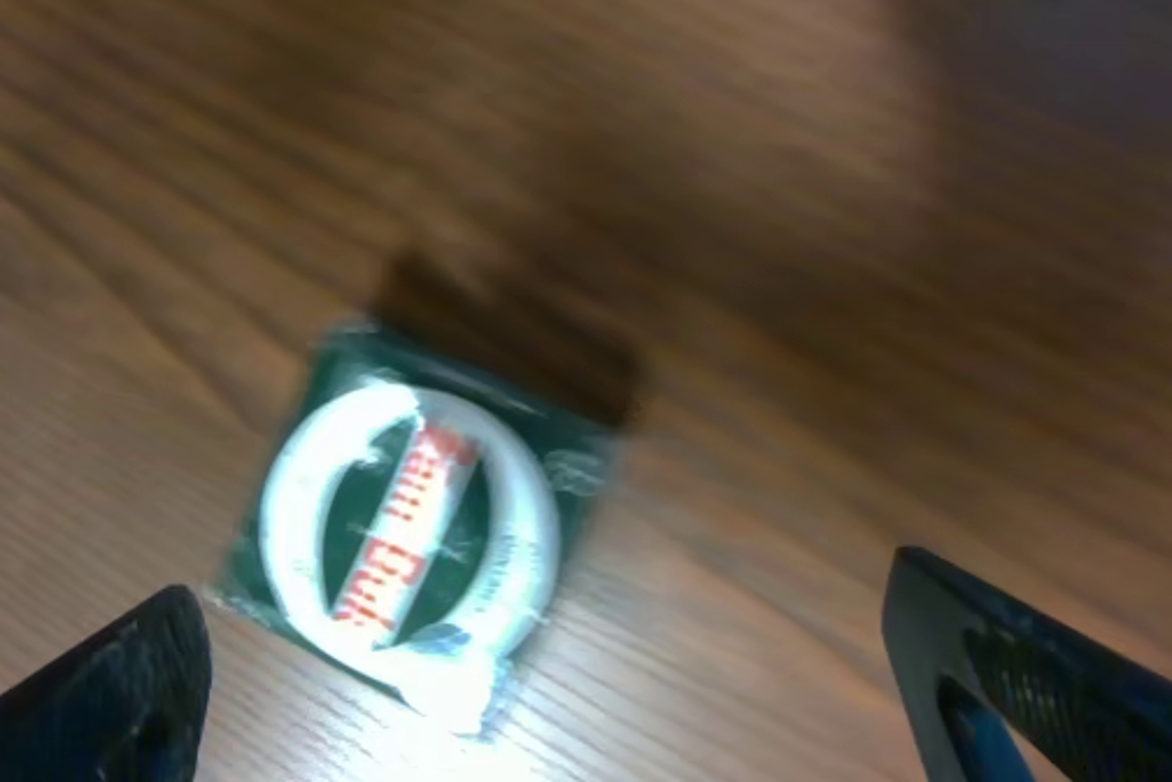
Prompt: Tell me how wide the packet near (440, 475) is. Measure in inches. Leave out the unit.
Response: 2.3

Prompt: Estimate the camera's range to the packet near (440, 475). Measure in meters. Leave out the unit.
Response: 0.143

